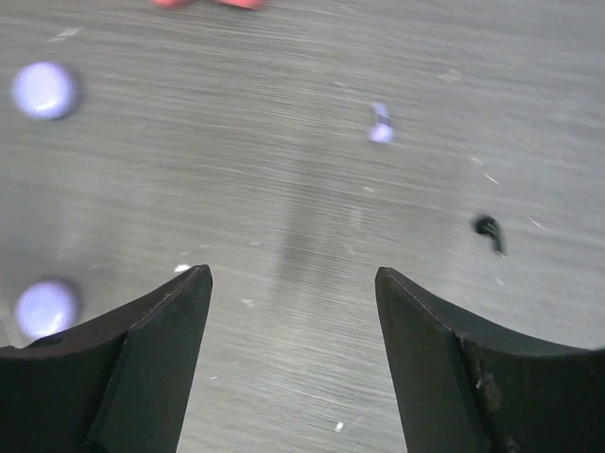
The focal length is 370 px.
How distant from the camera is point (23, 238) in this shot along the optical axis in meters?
0.34

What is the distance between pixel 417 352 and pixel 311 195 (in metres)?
0.22

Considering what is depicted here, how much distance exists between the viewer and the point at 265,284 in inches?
12.16

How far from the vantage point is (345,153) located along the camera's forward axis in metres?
0.30

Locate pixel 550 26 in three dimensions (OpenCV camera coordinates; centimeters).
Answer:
(19.8, -16.0, 28.8)

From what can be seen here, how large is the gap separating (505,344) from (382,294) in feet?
0.23

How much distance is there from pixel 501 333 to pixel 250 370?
0.26m

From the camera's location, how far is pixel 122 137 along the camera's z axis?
0.33 meters

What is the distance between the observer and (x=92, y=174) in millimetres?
329

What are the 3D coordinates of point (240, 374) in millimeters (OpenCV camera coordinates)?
(-47, 120, 309)

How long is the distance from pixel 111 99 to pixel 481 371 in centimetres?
36.0

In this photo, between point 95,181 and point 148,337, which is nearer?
point 148,337

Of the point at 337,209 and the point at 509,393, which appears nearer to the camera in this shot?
the point at 509,393

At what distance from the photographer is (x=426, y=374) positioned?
0.304ft

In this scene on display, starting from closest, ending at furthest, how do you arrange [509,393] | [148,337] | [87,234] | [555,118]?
1. [509,393]
2. [148,337]
3. [555,118]
4. [87,234]

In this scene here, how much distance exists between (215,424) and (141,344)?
26.5 centimetres

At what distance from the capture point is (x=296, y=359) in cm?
30.4

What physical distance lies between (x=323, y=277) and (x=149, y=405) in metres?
0.22

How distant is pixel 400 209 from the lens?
0.977 ft

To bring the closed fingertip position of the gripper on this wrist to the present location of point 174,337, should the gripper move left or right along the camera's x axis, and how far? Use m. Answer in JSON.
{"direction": "left", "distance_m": 0.034}

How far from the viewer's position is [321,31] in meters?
0.31

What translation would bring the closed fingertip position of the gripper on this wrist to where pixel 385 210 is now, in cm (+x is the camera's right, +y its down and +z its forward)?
(7.3, -3.4, 15.0)

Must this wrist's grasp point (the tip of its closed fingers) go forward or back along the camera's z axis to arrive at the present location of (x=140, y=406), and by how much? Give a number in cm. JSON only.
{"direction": "back", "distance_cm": 6.4}

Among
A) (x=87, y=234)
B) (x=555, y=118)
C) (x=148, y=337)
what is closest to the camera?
(x=148, y=337)

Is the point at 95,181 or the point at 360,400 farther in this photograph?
the point at 95,181

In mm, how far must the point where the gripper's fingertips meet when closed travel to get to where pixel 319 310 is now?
162

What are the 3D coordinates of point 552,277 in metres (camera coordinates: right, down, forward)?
(0.197, 0.036, 0.283)
